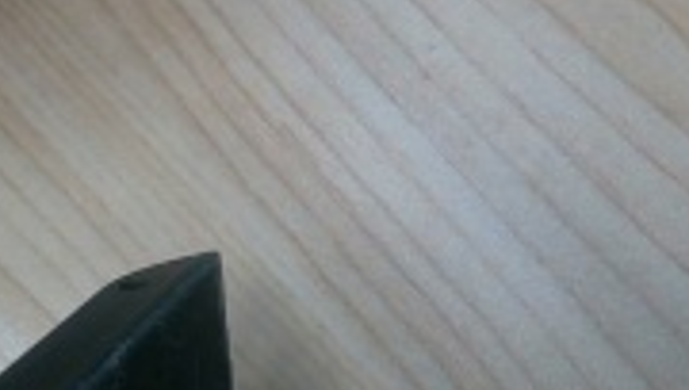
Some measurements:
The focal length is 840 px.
3D dist the spot at pixel <629, 319> to the spot at pixel <491, 166> ... 3 centimetres
lens-to-spot at pixel <384, 139> distance ... 12 centimetres
the spot at pixel <93, 265> observed depth ... 12 centimetres
the spot at pixel <511, 24> or the spot at pixel <629, 319> in front ... The spot at pixel <629, 319>
direct distance the spot at pixel <545, 105>–the spot at pixel <334, 204> ... 3 centimetres
